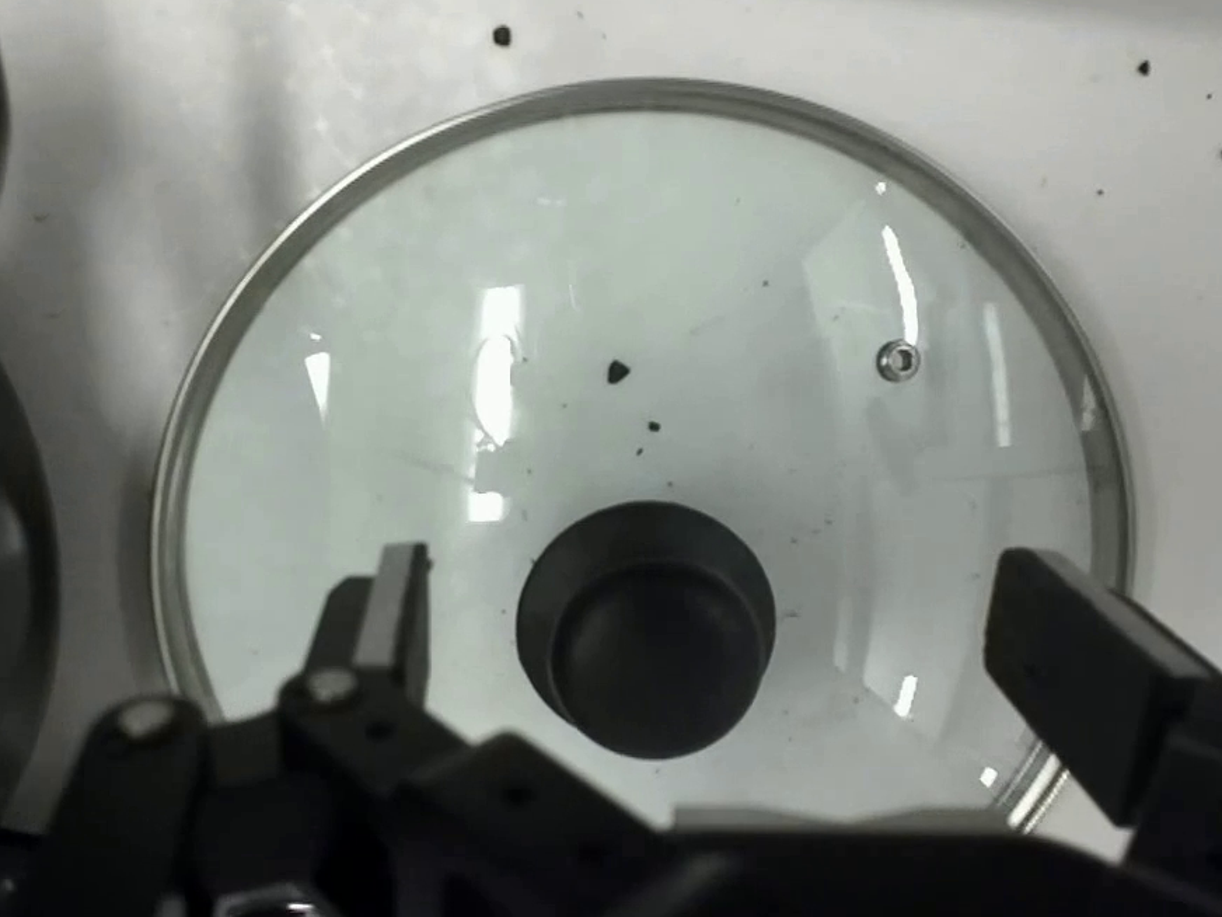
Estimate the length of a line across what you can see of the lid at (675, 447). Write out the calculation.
Actual size ≈ 23.4 cm
Opposite edges: (209, 334), (1126, 558)
Size in pixels = √((1126 − 209)² + (558 − 334)²) = 944 px
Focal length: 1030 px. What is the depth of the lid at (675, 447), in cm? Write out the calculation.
Depth = focal length × actual size / size in pixels = 1030 × 23.4 / 944 = 25.5 cm
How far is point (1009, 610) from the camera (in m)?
0.153
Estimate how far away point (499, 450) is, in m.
0.264
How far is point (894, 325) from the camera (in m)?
0.245
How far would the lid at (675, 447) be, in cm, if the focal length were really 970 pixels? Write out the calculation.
Depth = focal length × actual size / size in pixels = 970 × 23.4 / 944 = 24.0 cm
